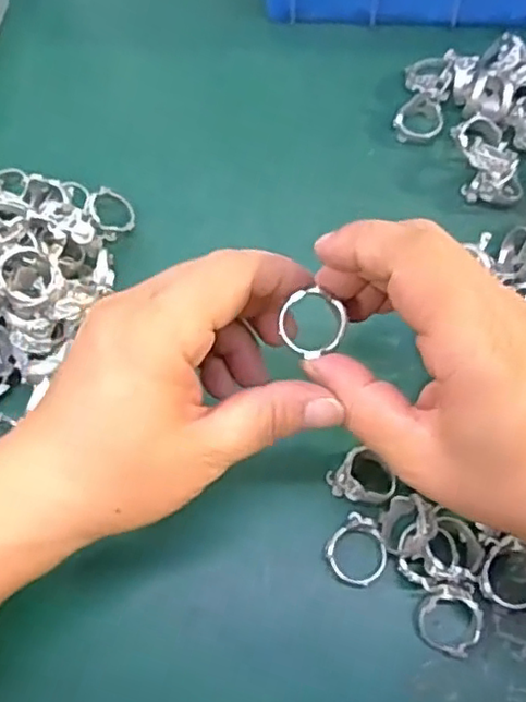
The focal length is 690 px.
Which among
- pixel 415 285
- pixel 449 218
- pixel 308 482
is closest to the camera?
pixel 415 285

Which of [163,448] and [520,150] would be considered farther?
[520,150]

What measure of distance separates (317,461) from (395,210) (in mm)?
142

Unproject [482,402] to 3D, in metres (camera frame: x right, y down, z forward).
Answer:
(0.066, 0.015, 0.208)

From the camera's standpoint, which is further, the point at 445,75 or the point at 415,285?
the point at 445,75

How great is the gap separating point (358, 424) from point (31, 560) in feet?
0.386

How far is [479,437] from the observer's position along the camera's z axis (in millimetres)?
212

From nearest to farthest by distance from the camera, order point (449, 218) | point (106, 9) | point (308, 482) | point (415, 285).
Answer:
point (415, 285) < point (308, 482) < point (449, 218) < point (106, 9)

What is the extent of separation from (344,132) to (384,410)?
20.7 centimetres

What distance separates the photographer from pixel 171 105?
40.2 cm

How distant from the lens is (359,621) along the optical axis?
0.960 ft

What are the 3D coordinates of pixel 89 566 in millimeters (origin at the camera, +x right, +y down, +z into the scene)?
(-75, 92, 299)

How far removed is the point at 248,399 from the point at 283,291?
0.042 meters

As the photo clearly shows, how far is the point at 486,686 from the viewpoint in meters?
0.280

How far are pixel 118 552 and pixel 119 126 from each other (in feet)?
0.780

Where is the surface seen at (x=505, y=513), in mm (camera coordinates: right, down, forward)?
(77, 52, 223)

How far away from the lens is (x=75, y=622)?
0.962 feet

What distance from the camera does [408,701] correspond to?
28.0 centimetres

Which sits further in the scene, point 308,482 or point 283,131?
point 283,131

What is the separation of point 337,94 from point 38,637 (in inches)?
12.51

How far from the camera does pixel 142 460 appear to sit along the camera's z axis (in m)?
0.218

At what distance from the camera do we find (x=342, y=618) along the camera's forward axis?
0.963ft

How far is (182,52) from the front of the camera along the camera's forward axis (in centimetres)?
41.8
